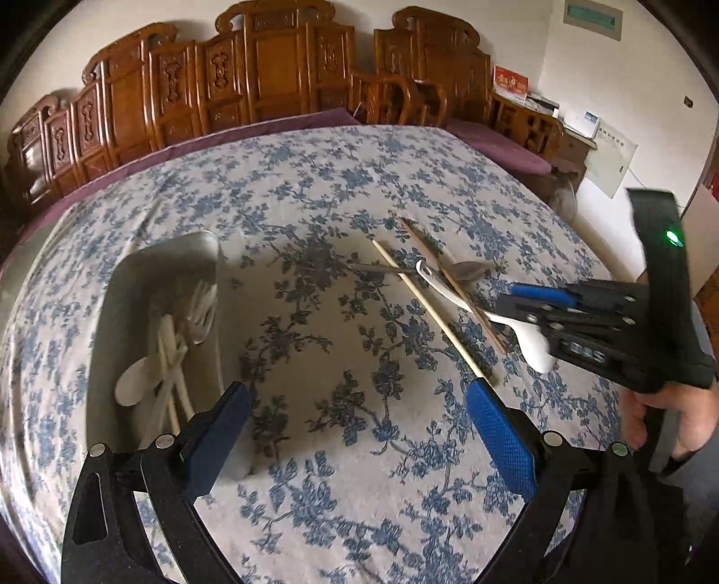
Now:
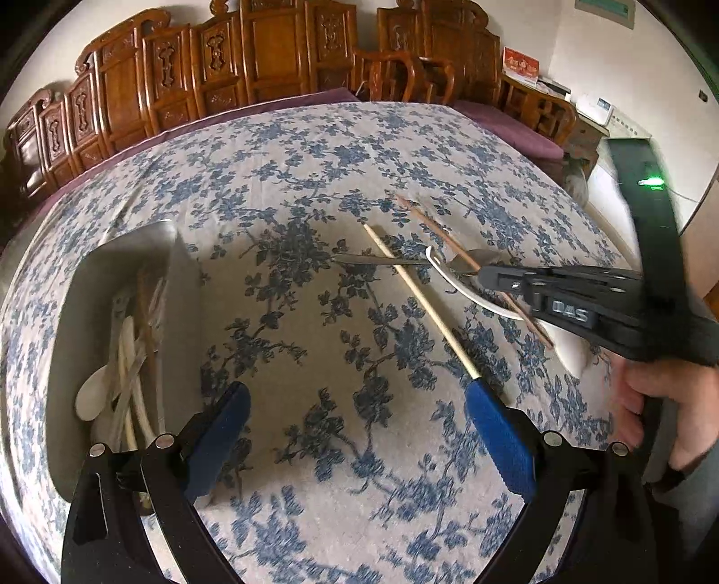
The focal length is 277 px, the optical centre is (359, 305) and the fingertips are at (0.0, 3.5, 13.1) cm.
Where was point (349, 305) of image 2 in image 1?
[364, 305]
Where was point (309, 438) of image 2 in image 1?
[337, 410]
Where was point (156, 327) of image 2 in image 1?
[196, 323]
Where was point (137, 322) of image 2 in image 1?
[176, 319]
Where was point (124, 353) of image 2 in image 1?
[164, 346]
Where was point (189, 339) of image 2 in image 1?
[228, 333]
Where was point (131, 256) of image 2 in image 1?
[169, 262]
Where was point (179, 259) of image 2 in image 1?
[221, 264]
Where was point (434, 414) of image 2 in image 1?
[437, 389]
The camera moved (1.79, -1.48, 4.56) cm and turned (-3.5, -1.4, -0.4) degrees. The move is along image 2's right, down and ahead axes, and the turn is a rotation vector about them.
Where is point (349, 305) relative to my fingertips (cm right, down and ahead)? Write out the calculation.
Match in image 1: (364, 305)
Lens distortion: small
Corrected for the turn = (364, 305) rotated by (3.5, 1.4, 0.4) degrees = (371, 288)
Shift in x = 371 - 349 = 22 px
Pixels from centre = 371 - 359 = 12 px
Depth = (focal length * move right - pixels from centre * move ahead) / shift = (277 * 1.79 - 12 * 4.56) / 22 = (495.83 - 54.72) / 22 = 441.11 / 22 = 20.1 cm
Right of the camera = (x - centre x) * depth / focal length = (349 - 359) * 20.1 / 277 = -0.7 cm
Down from the camera = (y - centre y) * depth / focal length = (305 - 305) * 20.1 / 277 = 0.0 cm
Offset = (right, down, depth) - fingertips = (-0.7, 0.0, 20.1) - (0.0, 3.5, 13.1) = (-0.7, -3.5, 7.0) cm
If I closed now, would that point be between the fingertips? no
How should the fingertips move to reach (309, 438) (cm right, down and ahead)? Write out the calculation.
Match in image 1: (337, 410)
Lens distortion: too large to triangulate
Depth by eye ~ 15.0 cm
Right of the camera ~ -3.0 cm
Down from the camera ~ 7.9 cm
Offset = (right, down, depth) - fingertips = (-3.0, 7.9, 15.0) - (0.0, 3.5, 13.1) = (-3.0, 4.4, 1.9) cm
If I closed now, would that point be between the fingertips? no
